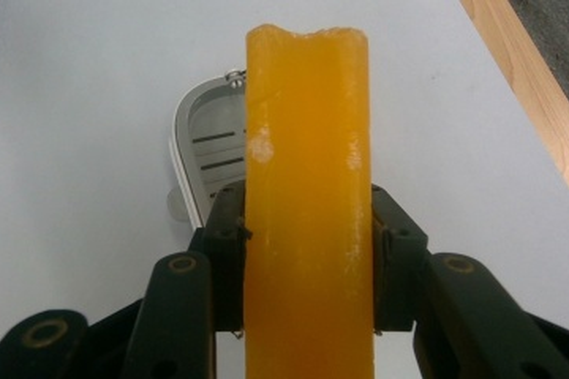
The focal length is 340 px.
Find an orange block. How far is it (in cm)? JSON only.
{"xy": [307, 196], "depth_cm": 8.2}
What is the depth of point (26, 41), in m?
0.24
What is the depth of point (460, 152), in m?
0.25
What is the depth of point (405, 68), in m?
0.26
